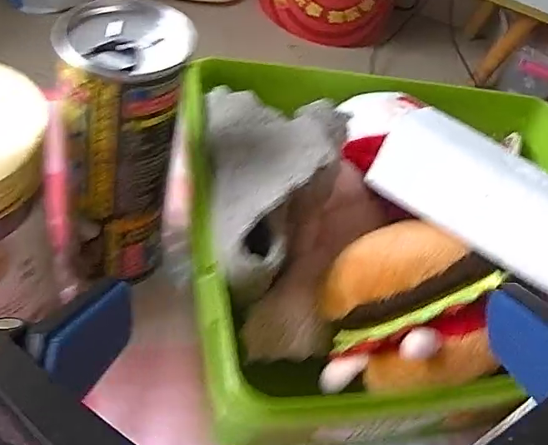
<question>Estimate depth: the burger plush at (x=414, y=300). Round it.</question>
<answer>about 9 inches</answer>
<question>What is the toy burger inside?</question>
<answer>A green bin</answer>
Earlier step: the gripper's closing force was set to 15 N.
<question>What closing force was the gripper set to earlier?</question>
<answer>15 N</answer>
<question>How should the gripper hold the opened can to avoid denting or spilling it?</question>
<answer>Gently, keeping it upright</answer>
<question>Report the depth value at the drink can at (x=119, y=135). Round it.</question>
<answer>about 9 inches</answer>
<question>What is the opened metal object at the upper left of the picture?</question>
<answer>A drink can</answer>
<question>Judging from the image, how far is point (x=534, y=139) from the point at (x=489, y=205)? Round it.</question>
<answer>about 8 inches</answer>
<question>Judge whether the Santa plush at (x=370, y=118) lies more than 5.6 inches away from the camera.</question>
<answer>yes</answer>
